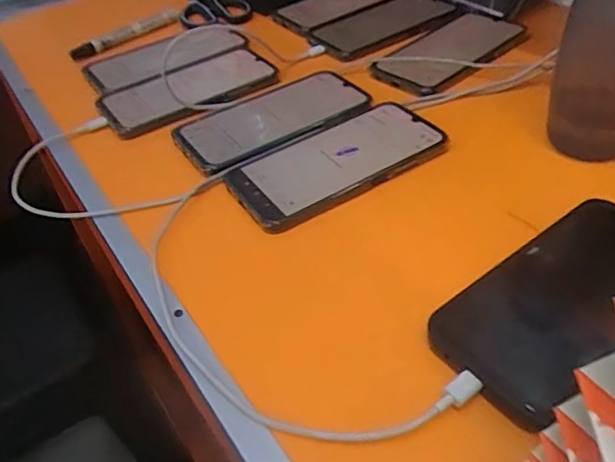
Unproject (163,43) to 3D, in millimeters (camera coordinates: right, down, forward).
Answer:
(-150, -196, 575)

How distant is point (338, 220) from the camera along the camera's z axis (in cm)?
40.6

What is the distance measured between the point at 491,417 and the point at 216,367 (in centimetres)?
14.8

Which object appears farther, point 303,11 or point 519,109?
point 303,11

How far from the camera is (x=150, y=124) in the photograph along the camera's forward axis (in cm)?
48.8

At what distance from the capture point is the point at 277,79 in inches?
21.21

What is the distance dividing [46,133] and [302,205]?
0.811 feet

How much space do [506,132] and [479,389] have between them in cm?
27.2

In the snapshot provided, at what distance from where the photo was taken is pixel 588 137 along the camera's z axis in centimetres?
39.5

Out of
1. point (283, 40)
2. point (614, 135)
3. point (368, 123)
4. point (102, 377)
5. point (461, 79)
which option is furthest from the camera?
point (102, 377)

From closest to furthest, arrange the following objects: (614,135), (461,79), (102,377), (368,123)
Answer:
(614,135)
(368,123)
(461,79)
(102,377)

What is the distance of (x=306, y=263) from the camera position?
0.42m

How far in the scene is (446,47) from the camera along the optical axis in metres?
0.60

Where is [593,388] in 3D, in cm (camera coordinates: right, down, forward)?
(9.5, 5.2, 18.3)

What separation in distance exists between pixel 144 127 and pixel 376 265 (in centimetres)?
23.8

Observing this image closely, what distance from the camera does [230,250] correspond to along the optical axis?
42.2 centimetres

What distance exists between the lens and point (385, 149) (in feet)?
1.42

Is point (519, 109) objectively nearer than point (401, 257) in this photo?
No

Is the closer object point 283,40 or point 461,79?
point 461,79

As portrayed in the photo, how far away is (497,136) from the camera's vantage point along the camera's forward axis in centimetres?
47.8

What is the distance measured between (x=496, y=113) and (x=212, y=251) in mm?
276

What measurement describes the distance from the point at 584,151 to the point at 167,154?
34.0 centimetres

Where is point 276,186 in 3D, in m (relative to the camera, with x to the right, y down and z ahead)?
(-0.023, -0.033, 0.407)
